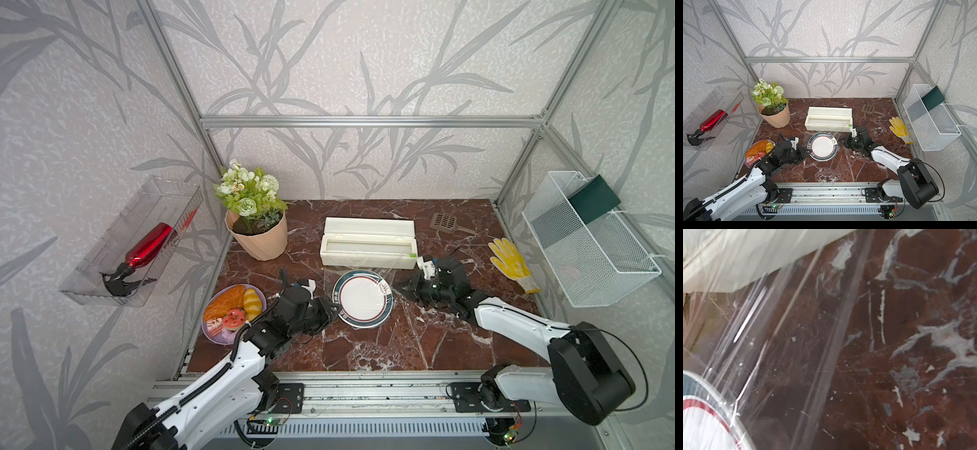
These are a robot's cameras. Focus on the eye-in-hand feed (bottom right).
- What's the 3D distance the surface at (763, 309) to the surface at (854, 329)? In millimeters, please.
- 124 mm.
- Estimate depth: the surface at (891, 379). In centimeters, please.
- 20.5 cm.
